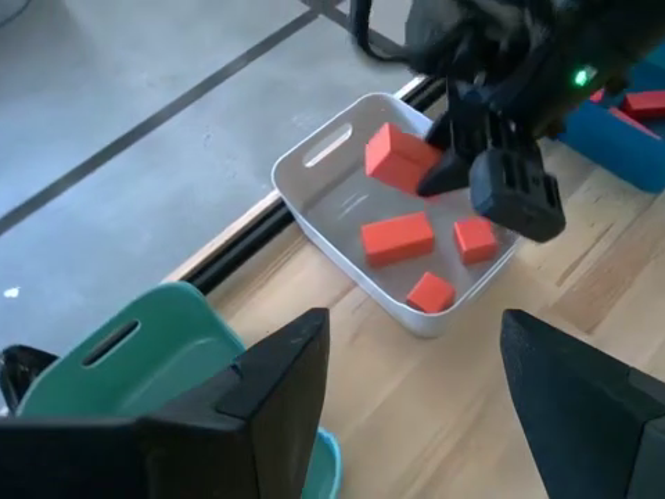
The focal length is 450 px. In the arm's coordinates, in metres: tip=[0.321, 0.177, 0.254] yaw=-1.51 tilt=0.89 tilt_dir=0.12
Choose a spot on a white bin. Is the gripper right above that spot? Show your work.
White bin: at (335, 208)
Spot straight below the gripper: (425, 457)
Offset right in the image ≈ -0.078 m
Offset up in the image ≈ 0.224 m
Image right, in the arm's axes = (cos(yaw), sin(yaw)) = (cos(-1.51), sin(-1.51)) = (0.061, -0.998)
Image up, in the arm's axes = (-sin(yaw), cos(yaw)) = (0.998, 0.061)
Move = offset right · image right + offset up · image up = -0.078 · (0.061, -0.998) + 0.224 · (0.998, 0.061) = (0.219, 0.092) m
New position = tip + move = (0.321, 0.177) + (0.219, 0.092) = (0.540, 0.269) m
Distance to move = √(0.219² + 0.092²) = 0.238 m
Lined up (within 0.02 m)? 0.238 ≥ 0.02, so no
